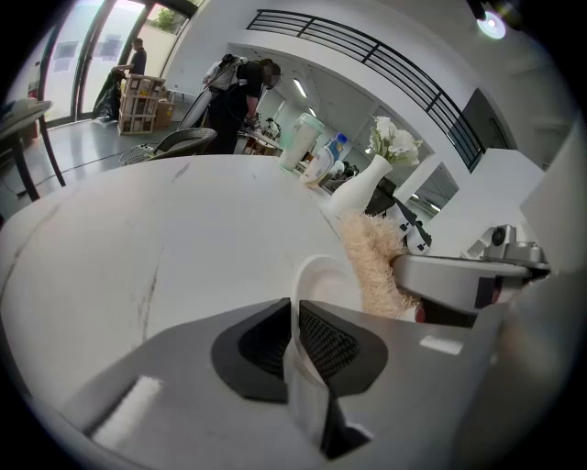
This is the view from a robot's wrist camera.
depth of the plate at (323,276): 17 cm
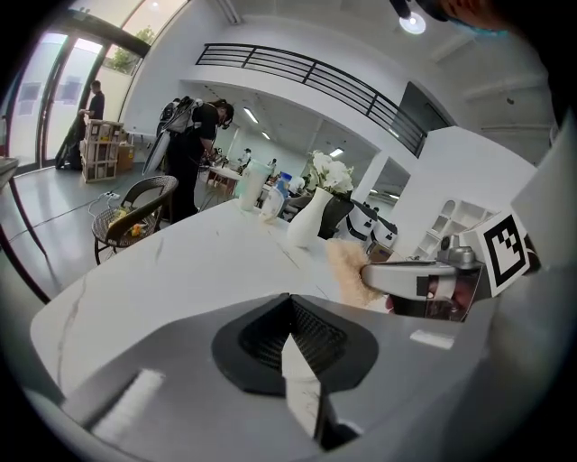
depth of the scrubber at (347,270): 14 cm
